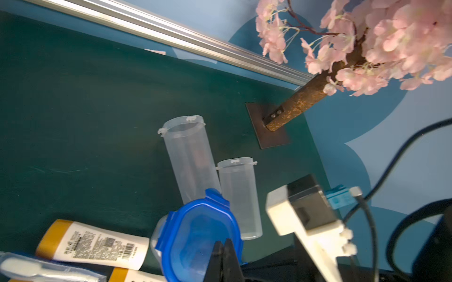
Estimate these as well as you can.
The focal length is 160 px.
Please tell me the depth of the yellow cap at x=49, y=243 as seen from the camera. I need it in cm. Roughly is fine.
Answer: 19 centimeters
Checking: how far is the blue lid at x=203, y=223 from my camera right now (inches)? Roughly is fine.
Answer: 7 inches
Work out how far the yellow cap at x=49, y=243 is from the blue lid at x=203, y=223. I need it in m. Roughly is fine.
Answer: 0.19 meters
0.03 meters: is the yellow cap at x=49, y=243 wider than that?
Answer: no
